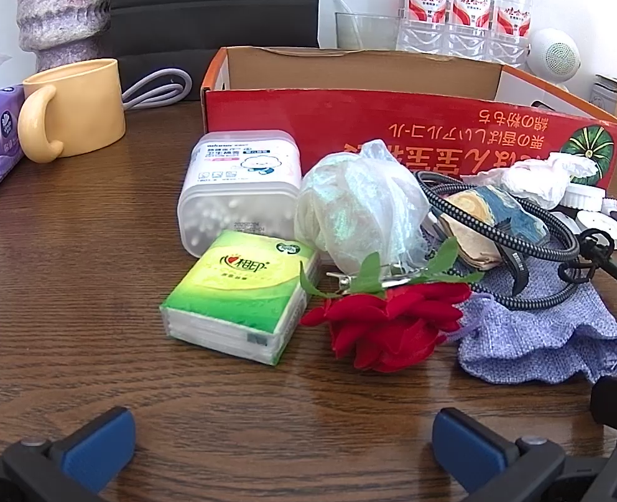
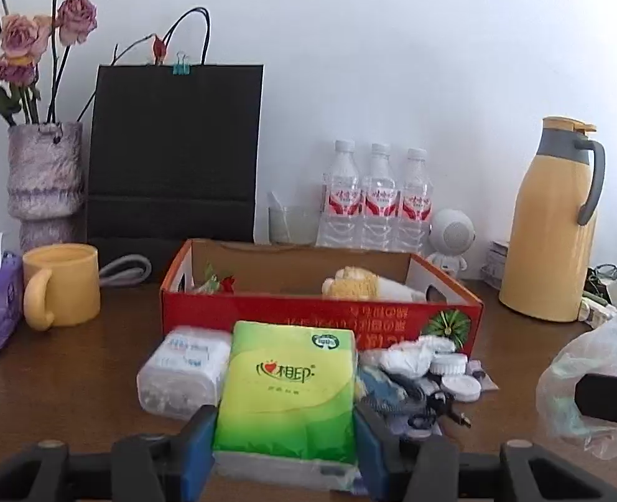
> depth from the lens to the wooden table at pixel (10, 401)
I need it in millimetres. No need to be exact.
about 321 mm
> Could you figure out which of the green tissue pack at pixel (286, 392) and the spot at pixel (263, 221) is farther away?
the spot at pixel (263, 221)
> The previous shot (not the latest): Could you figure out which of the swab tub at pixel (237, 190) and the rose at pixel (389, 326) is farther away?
the swab tub
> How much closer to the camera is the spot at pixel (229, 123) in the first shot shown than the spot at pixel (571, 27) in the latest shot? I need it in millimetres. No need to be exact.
492 mm
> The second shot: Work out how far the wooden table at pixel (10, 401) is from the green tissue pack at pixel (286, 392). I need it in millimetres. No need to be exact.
about 308 mm
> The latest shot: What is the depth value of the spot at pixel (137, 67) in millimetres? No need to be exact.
about 621 mm
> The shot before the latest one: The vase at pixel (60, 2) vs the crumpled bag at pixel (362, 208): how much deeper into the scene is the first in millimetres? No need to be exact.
about 270 mm
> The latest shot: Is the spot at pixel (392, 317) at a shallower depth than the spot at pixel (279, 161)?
yes
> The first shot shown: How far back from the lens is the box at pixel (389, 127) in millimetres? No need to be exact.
about 299 mm
